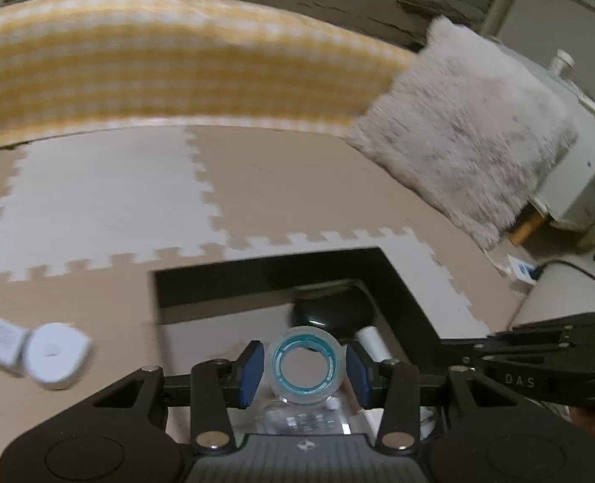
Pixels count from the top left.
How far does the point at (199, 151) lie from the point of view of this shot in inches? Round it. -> ~17 inches
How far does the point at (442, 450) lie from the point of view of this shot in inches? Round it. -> ~2 inches
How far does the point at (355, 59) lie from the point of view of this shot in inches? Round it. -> ~19 inches
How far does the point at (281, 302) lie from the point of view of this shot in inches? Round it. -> ~11 inches
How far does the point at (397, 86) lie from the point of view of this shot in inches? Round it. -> ~21 inches
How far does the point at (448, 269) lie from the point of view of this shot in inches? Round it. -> ~16 inches
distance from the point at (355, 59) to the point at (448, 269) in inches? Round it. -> ~15 inches
